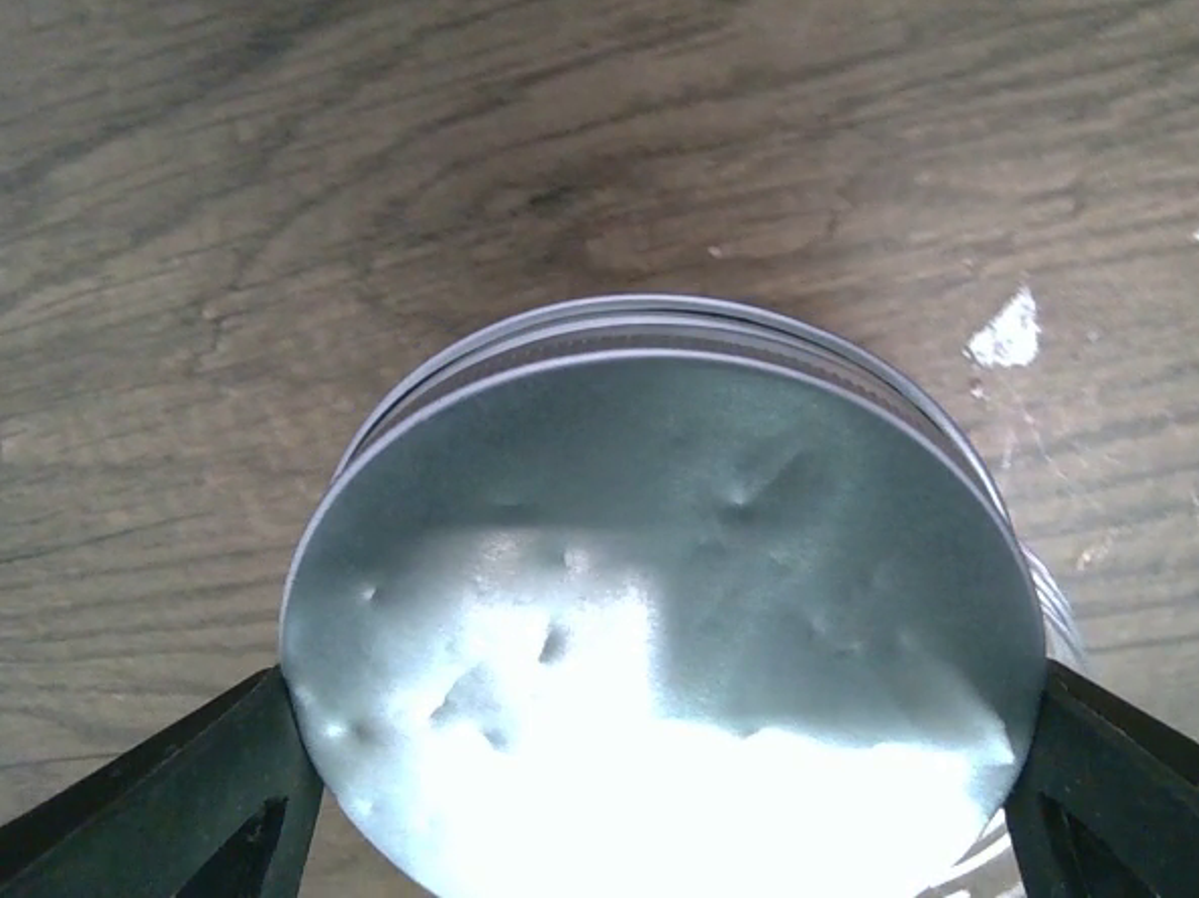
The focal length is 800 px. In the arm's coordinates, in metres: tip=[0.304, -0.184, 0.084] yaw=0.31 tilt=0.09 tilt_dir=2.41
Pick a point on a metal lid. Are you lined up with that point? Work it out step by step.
Metal lid: pixel (668, 536)
Where the gripper would land: (660, 708)
Error right in the picture ≈ 0.002 m
Error up in the picture ≈ 0.028 m
Picture right, in the arm's axes = (cos(yaw), sin(yaw)) = (cos(0.31), sin(0.31)) = (0.952, 0.305)
Picture up, in the arm's axes = (-sin(yaw), cos(yaw)) = (-0.305, 0.952)
Move = error right × picture right + error up × picture up = 0.002 × (0.952, 0.305) + 0.028 × (-0.305, 0.952) = (-0.007, 0.027) m
Goal = tip + move = (0.304, -0.184) + (-0.007, 0.027) = (0.297, -0.157) m
Distance to move = √((-0.007)² + 0.027²) = 0.028 m
Lined up (within 0.02 m)? 0.028 ≥ 0.02, so no
